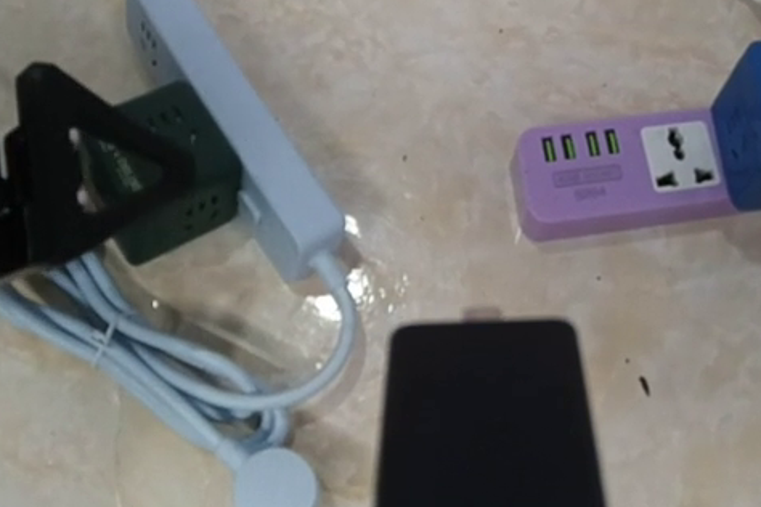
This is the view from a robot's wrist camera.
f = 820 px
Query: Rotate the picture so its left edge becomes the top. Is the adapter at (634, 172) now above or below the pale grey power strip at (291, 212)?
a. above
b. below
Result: b
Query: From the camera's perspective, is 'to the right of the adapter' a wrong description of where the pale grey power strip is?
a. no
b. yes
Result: b
